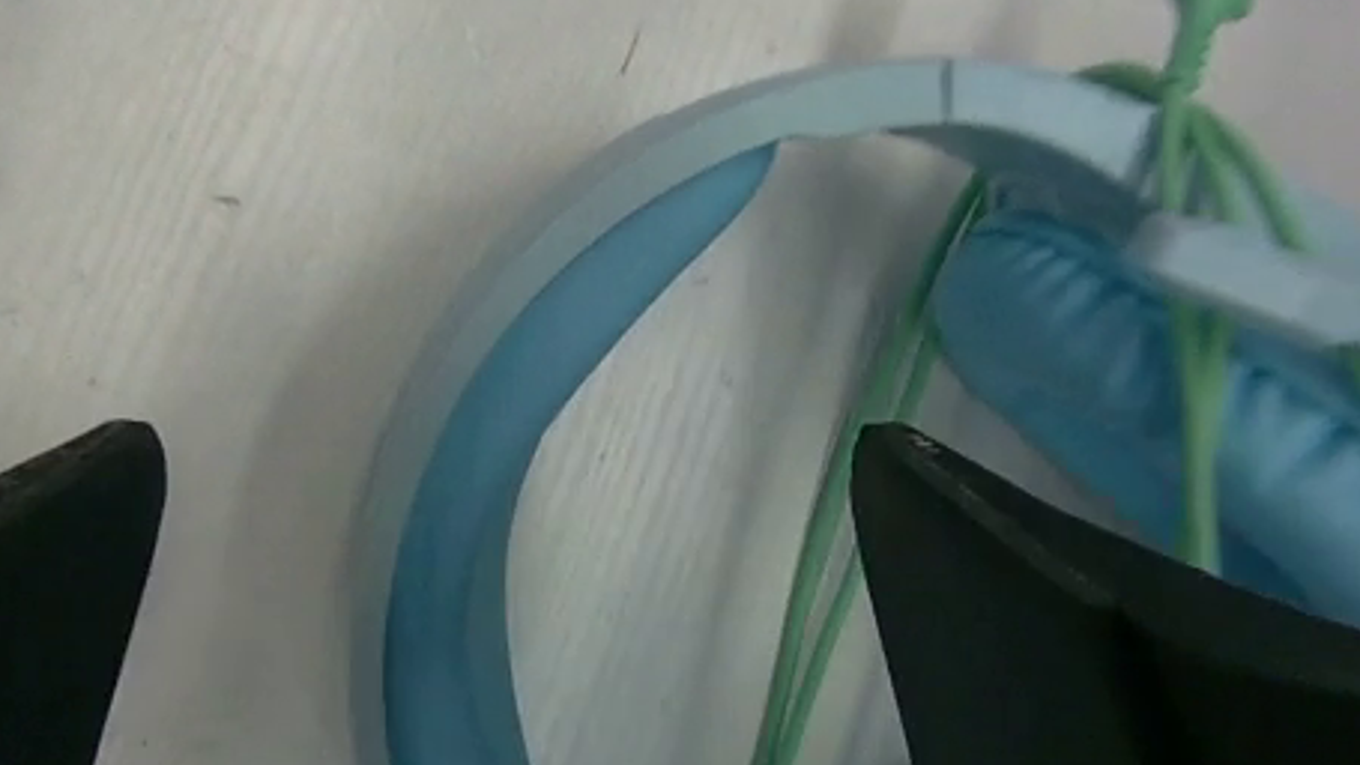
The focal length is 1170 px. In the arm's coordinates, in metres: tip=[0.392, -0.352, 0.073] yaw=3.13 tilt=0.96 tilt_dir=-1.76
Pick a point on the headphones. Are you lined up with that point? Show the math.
Headphones: pixel (1349, 392)
Going straight down, the gripper lands at: (472, 440)
Error right in the image ≈ 0.117 m
Error up in the image ≈ 0.005 m
Image right, in the arm's axes = (cos(yaw), sin(yaw)) = (cos(3.13), sin(3.13)) = (-1.000, 0.012)
Image up, in the arm's axes = (-sin(yaw), cos(yaw)) = (-0.012, -1.000)
Move = error right × image right + error up × image up = 0.117 × (-1.000, 0.012) + 0.005 × (-0.012, -1.000) = (-0.117, -0.004) m
Target = tip + move = (0.392, -0.352) + (-0.117, -0.004) = (0.275, -0.356) m
Length of the move = √((-0.117)² + (-0.004)²) = 0.117 m
Lined up (within 0.02 m)? 0.117 ≥ 0.02, so no
